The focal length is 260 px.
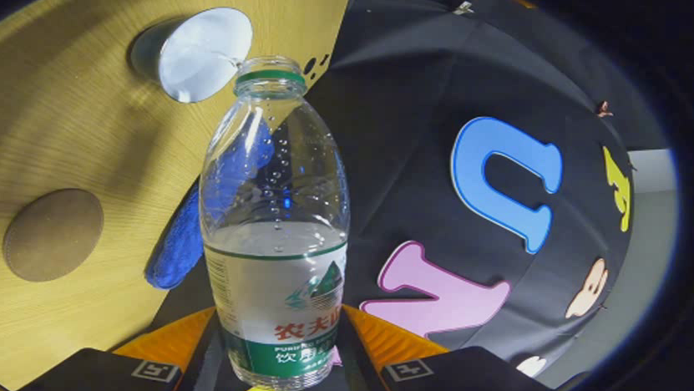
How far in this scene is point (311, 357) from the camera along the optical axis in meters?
0.098

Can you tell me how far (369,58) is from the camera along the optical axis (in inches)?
21.07

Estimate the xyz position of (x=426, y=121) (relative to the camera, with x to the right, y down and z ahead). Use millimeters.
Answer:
(205, -205, 564)

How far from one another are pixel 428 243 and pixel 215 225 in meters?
0.451

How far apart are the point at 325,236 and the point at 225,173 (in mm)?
47

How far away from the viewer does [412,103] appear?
0.558 m

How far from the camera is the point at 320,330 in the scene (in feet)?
0.327

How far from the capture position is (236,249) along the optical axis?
0.084 metres

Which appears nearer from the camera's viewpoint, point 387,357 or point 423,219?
point 387,357

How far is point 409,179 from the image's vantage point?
51.3 centimetres

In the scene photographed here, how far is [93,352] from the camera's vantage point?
0.034m

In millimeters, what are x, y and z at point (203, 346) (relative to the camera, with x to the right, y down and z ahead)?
(-57, 72, 75)

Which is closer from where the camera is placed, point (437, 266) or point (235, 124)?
point (235, 124)

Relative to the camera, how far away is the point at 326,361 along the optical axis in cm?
10.8

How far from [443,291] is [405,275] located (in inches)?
3.74

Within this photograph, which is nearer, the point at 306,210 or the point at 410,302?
the point at 306,210

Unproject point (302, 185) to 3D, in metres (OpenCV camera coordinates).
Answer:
(-0.016, -0.004, 0.093)

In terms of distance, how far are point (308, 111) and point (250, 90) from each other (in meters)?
0.027

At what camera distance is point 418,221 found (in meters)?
0.486

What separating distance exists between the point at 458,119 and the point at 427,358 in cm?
61.0

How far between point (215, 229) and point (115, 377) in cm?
7.8
